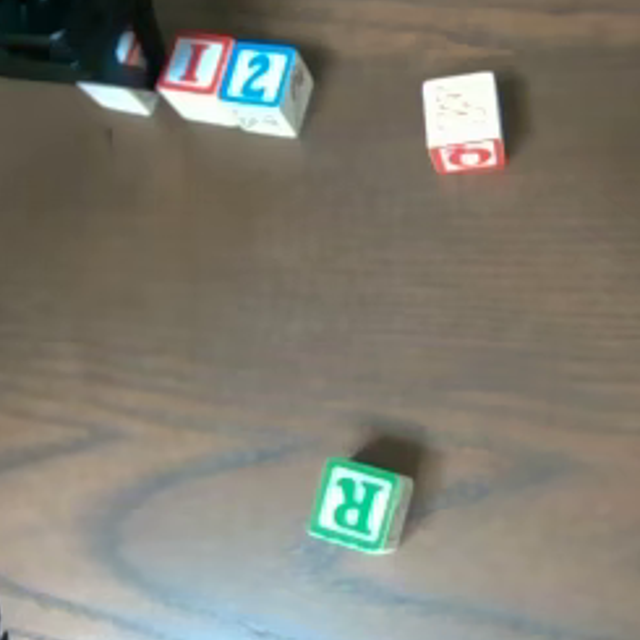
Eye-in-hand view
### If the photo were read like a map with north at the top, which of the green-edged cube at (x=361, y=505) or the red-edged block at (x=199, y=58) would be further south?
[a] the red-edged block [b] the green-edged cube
[b] the green-edged cube

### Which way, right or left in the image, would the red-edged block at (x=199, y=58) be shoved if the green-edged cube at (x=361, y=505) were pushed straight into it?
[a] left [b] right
[a] left

